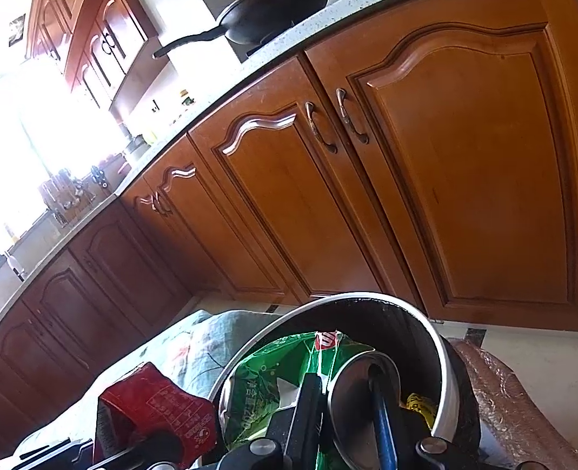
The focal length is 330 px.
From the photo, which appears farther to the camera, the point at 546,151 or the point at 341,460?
the point at 546,151

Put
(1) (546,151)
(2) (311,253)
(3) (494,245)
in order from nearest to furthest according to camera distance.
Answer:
(1) (546,151) → (3) (494,245) → (2) (311,253)

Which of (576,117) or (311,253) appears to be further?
(311,253)

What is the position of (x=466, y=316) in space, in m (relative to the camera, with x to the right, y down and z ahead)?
(0.406, 0.177, 0.671)

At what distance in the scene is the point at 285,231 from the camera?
0.886 m

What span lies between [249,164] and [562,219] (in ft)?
2.195

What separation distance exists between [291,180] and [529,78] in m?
0.526

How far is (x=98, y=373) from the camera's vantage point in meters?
1.344

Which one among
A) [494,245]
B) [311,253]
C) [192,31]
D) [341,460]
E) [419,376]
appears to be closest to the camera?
[341,460]

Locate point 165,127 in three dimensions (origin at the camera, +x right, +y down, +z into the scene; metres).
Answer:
(-0.599, -0.528, 1.477)

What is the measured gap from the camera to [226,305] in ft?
4.680

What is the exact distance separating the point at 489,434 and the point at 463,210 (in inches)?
14.76

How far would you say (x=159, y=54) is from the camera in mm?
756

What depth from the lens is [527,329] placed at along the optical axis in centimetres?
59.0

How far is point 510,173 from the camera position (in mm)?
432

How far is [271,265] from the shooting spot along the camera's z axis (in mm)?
1044

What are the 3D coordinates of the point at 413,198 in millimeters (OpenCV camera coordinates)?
(227, -72, 585)

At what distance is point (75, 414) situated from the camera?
44.6cm

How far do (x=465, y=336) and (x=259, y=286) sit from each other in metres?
0.729

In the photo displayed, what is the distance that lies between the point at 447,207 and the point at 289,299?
2.272 feet

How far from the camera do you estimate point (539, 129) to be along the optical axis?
1.181ft

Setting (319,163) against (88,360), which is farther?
(88,360)

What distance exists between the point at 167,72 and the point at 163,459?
6.189 ft
